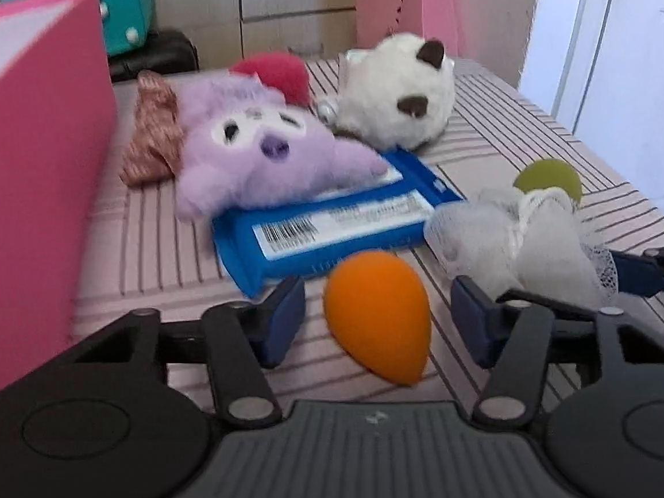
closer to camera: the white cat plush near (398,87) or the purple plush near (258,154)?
the purple plush
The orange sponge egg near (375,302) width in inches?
1.5 inches
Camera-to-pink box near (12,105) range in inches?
4.7 inches
